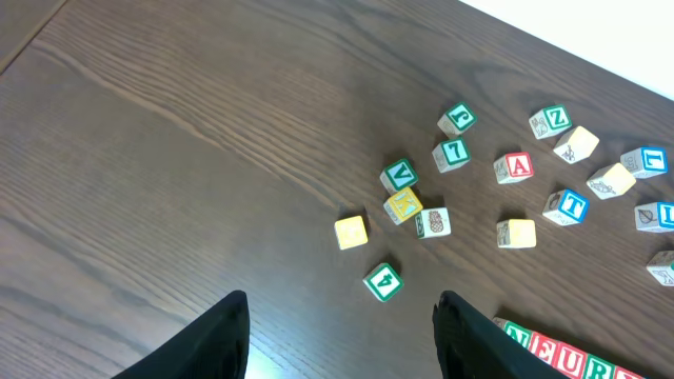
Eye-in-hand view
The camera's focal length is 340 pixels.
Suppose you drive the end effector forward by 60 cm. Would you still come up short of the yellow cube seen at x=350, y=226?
no
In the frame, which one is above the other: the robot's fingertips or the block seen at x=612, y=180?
In the frame, the block seen at x=612, y=180 is above the robot's fingertips.
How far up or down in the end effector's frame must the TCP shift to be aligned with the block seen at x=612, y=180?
The TCP, moving up or down in the gripper's frame to center on the block seen at x=612, y=180, needs to go 9.4 cm down.
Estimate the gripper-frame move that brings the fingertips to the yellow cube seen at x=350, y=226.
It's 1.2 cm to the right, 12.8 cm down and 24.6 cm forward.
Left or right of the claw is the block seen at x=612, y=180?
Confirmed: right.
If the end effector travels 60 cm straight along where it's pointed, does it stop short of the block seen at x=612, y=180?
no
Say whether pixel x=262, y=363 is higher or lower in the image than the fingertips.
In the image, pixel x=262, y=363 appears lower than the fingertips.
